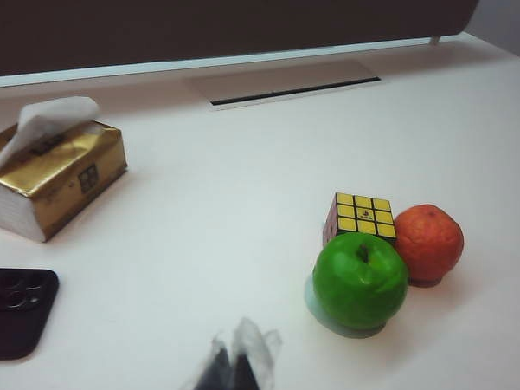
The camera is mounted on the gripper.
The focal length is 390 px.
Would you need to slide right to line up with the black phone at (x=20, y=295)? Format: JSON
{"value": false}
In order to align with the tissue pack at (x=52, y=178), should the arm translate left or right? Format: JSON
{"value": "left"}
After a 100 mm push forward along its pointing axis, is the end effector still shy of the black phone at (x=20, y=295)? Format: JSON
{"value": true}
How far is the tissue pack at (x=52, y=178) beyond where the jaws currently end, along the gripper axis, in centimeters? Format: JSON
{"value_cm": 26.8}
